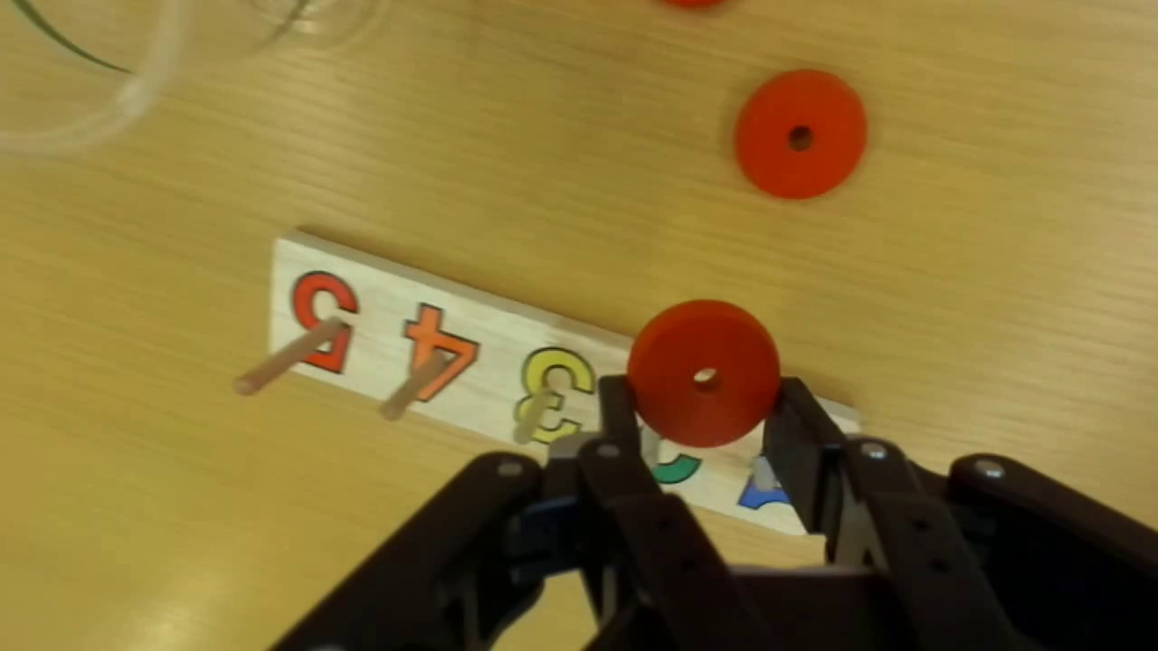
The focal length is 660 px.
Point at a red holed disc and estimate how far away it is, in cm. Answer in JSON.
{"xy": [706, 337], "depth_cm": 15.7}
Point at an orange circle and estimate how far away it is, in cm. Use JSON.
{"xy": [802, 127], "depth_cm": 19.7}
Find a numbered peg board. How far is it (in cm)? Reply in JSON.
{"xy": [512, 344], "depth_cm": 23.9}
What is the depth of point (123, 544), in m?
0.339
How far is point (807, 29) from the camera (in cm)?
19.0
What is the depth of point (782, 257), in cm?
21.8
